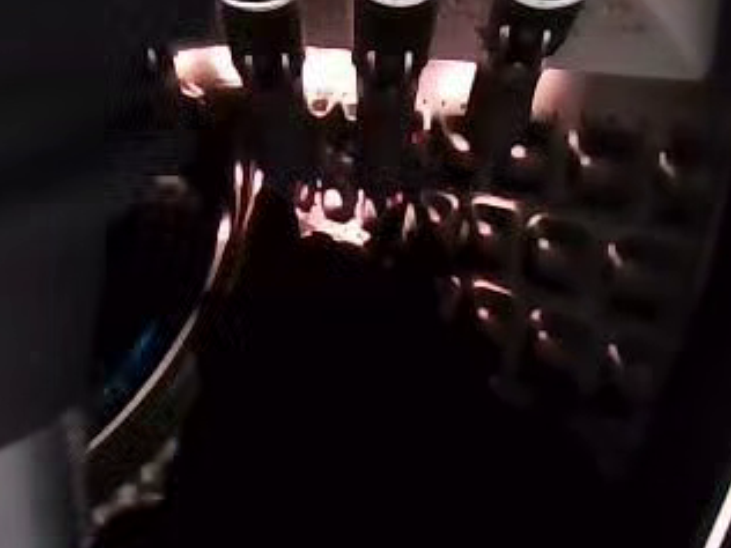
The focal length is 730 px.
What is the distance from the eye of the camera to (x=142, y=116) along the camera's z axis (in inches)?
2.51

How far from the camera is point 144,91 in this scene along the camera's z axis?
0.063 meters

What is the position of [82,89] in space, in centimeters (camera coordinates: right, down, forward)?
(-2.3, -1.5, 5.8)

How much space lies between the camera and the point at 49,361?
6.7 cm

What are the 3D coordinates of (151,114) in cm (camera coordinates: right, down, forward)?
(-1.9, -1.4, 6.5)

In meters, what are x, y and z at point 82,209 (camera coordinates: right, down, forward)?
(-0.024, -0.006, 0.062)

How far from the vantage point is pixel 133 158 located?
0.210ft

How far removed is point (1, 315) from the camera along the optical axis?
61 mm

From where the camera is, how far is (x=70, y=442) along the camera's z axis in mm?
75

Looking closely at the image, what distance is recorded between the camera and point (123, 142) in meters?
0.063

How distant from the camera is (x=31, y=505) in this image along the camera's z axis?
7.2 cm

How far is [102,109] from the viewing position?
0.197 feet
